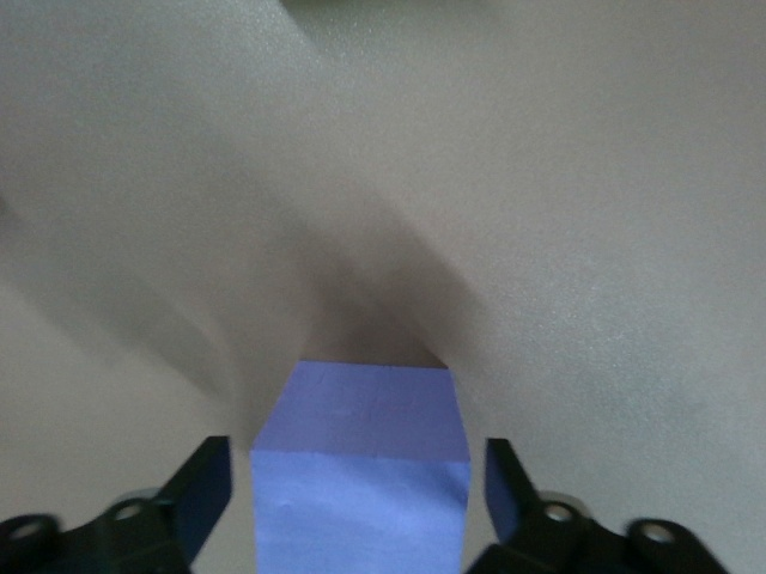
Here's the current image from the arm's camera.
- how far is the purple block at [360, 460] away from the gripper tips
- approximately 1.7 in
